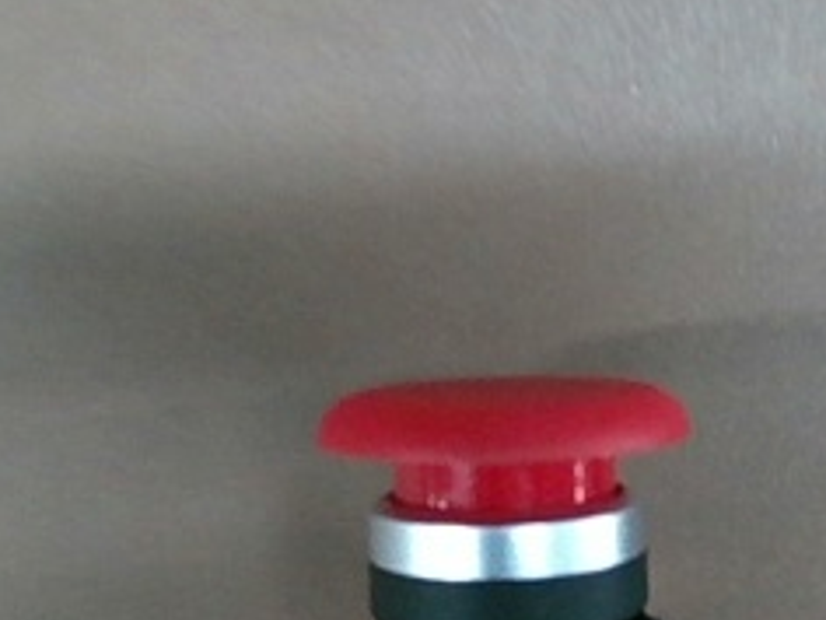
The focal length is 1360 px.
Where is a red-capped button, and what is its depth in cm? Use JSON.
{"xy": [488, 450], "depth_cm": 13.3}
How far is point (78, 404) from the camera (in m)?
0.174
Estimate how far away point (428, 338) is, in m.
0.174
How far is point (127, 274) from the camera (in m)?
0.172
